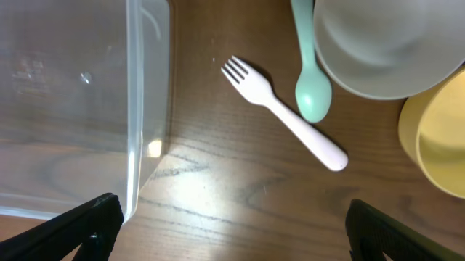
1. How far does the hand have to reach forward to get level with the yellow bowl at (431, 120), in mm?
137 mm.
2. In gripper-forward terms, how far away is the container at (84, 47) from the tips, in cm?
17.4 cm.
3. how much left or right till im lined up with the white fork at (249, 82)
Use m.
Right by 0.017 m.
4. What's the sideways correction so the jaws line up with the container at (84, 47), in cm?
Left by 14.7 cm.
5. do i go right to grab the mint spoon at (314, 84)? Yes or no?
Yes.
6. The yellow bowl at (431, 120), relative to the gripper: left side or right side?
Right.
